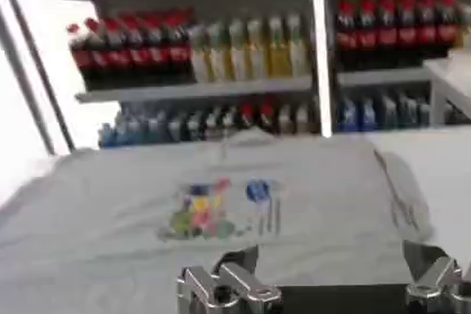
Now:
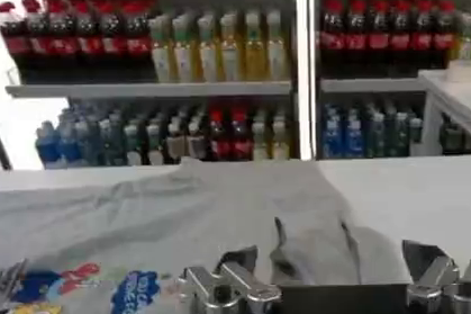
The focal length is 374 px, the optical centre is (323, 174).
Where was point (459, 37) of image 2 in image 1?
[462, 29]
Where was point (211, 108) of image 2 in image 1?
[242, 105]
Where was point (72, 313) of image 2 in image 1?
[166, 226]
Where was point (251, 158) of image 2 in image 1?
hidden
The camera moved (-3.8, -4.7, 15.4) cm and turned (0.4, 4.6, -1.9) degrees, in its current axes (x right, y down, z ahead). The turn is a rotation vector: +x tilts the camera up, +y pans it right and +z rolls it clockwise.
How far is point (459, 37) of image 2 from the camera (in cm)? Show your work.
Match in image 1: (462, 29)
Lens distortion: small
Corrected for the turn = (462, 29) rotated by (-0.4, -4.6, 1.9) degrees = (433, 40)
Parallax in x = 433 - 459 = -26 px
Pixels from centre = 433 - 323 = 110 px
Depth = (focal length × move right - pixels from centre × move ahead) / parallax = (374 × (-3.8) - 110 × 15.4) / (-26) = (-1421.2 - 1694) / (-26) = -3115.2 / (-26) = 119.8 cm
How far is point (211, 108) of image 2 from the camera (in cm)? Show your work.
Match in image 1: (242, 105)
Lens distortion: small
Corrected for the turn = (242, 105) rotated by (-0.4, -4.6, 1.9) degrees = (212, 103)
Parallax in y = 103 - 108 = -5 px, too small to triangulate
Estimated depth ≈ 135.1 cm
